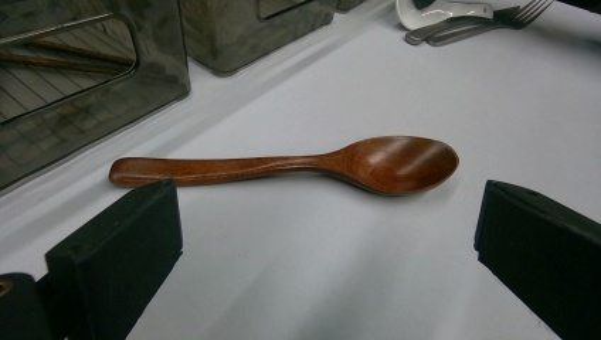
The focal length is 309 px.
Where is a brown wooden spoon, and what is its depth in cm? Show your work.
Location: (284, 166)
Edge pixels: (112, 166), (457, 166)
Size in the image = 457 - 112 = 345 px
Real size ≈ 18.1 cm
Distance from the camera = focal length · real size / size in the image = 309 · 18.1 / 345 = 16.2 cm
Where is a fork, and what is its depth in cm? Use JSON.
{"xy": [496, 21], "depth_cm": 34.5}
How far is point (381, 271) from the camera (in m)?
0.144
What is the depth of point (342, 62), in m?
0.257
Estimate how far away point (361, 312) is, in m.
0.131
